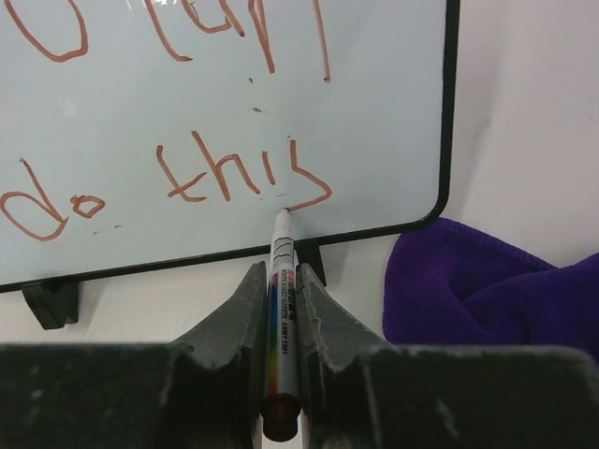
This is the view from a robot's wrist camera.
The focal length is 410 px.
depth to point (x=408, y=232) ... 0.228 metres
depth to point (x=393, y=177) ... 0.205 metres
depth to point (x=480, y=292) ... 0.216 metres
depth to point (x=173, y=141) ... 0.192 metres
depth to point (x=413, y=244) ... 0.230 metres
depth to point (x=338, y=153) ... 0.197 metres
